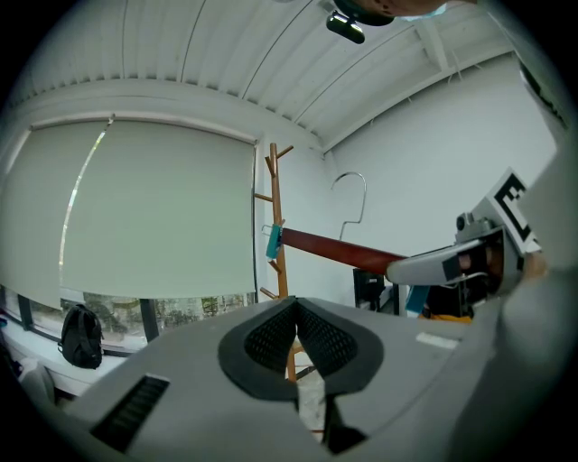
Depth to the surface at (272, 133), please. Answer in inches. 55.7
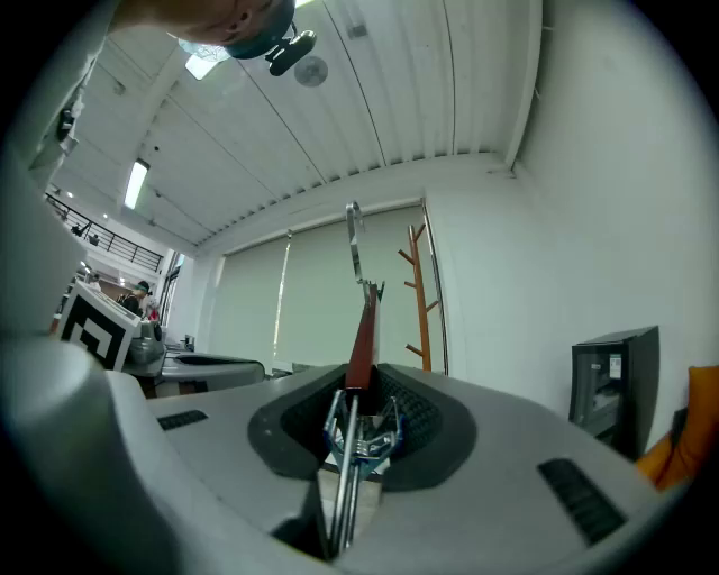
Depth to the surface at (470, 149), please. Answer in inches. 51.7
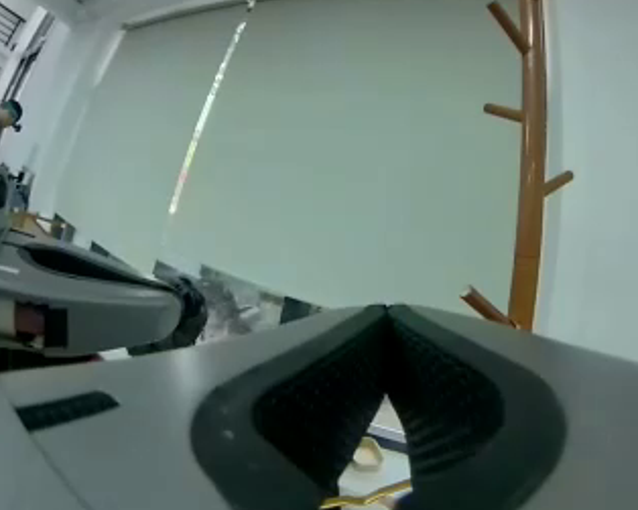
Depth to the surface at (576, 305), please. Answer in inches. 27.7
